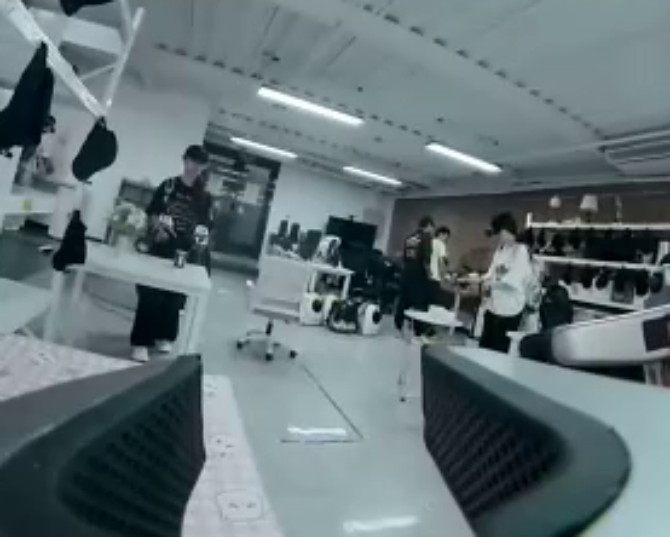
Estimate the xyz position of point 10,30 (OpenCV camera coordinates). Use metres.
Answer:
(-0.724, -0.478, 0.511)

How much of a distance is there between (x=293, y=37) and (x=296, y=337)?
2.98 metres

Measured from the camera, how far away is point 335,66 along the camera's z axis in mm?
3159

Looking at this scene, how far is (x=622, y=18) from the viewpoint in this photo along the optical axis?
165.5cm

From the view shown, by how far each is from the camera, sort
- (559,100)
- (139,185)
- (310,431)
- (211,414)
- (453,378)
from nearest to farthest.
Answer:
(453,378)
(211,414)
(310,431)
(559,100)
(139,185)

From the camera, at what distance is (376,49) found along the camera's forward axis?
2.71 meters

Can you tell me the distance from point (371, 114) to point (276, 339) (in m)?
2.85

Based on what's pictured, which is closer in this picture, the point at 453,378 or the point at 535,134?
the point at 453,378

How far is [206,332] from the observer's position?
328.6 cm

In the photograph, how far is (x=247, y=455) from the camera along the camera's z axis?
2.414 feet

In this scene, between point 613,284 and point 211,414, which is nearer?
point 211,414

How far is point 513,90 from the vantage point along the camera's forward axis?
2.90m

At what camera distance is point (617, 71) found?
7.319ft

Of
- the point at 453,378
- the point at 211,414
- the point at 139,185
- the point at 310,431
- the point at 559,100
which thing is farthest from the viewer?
the point at 139,185

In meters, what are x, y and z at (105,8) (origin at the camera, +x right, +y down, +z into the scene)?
(-0.928, -0.988, 1.038)

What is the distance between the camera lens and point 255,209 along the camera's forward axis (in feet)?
14.82

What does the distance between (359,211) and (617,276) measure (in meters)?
3.19

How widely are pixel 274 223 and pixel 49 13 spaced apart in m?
3.60

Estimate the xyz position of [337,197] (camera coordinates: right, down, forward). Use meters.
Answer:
(0.038, -0.940, 4.812)

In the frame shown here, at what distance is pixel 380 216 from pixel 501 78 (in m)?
2.59

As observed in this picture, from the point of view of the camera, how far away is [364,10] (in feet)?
7.30

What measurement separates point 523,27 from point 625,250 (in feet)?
8.75

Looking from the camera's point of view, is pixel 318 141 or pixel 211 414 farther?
pixel 318 141
